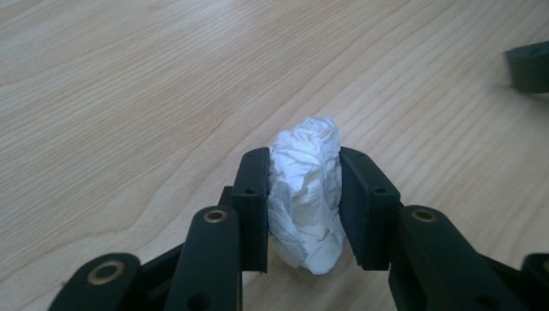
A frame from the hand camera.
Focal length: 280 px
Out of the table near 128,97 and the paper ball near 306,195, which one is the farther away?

the table

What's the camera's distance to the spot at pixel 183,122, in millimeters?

131mm

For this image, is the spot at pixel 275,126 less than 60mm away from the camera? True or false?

false

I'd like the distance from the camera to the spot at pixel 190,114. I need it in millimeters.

133mm

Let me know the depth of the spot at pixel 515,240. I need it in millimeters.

110mm

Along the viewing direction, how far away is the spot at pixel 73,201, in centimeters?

11cm

